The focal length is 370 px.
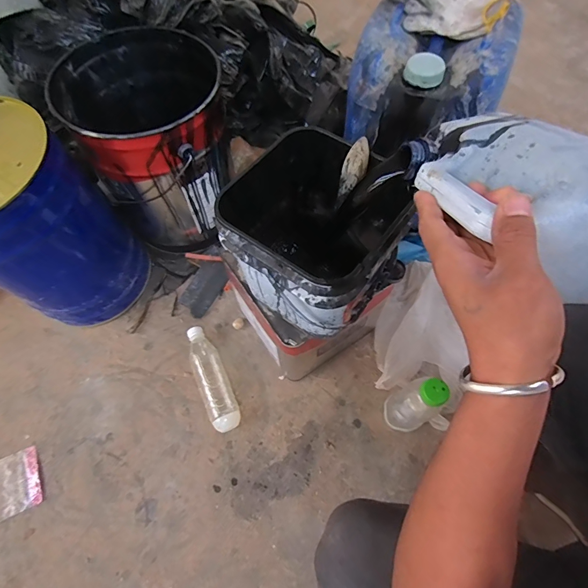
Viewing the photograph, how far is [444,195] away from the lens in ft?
0.958

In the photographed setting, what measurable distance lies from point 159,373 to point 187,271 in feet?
0.795

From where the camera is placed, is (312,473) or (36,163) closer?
(36,163)

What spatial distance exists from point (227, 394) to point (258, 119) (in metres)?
0.696

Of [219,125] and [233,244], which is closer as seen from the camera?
[233,244]

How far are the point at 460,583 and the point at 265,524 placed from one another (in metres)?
0.470

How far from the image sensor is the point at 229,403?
728 mm

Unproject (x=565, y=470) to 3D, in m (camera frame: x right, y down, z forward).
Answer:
(0.337, 0.219, 0.459)

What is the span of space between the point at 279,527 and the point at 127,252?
609mm

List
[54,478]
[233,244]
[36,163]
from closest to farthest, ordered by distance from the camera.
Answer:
[233,244], [36,163], [54,478]

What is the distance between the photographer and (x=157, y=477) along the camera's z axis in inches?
27.46

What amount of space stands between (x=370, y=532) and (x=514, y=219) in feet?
1.148

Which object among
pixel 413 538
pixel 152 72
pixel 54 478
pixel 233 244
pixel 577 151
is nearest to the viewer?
pixel 577 151

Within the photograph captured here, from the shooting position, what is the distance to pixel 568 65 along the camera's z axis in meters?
1.212

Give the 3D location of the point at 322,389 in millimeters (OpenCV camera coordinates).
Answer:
(58, 197, 768)

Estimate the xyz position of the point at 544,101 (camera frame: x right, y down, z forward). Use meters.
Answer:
(0.772, -0.593, 1.139)

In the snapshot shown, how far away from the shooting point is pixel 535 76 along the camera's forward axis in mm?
1185

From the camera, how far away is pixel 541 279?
8.52 inches

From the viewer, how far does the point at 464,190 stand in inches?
11.05

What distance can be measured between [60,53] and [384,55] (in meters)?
0.596

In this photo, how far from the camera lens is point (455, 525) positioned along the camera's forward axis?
0.276 meters

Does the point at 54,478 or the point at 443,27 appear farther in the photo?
the point at 54,478

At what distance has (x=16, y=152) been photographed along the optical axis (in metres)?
0.548
